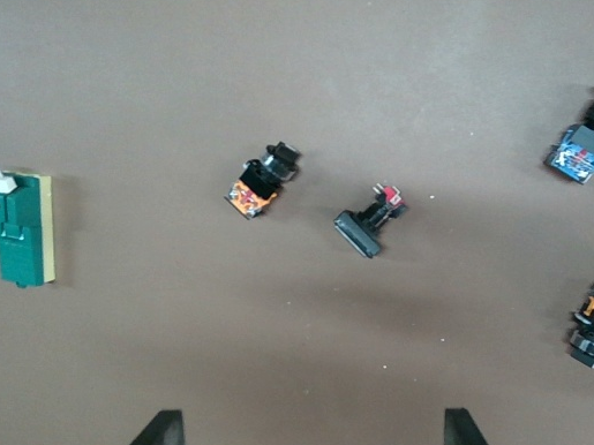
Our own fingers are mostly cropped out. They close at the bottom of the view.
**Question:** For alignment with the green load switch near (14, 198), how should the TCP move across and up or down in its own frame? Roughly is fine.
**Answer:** The alignment correction needed for the green load switch near (14, 198) in gripper coordinates is 32 cm left and 9 cm up.

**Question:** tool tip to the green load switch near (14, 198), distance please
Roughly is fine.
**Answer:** The distance separating the green load switch near (14, 198) from the fingertips is 44 cm.

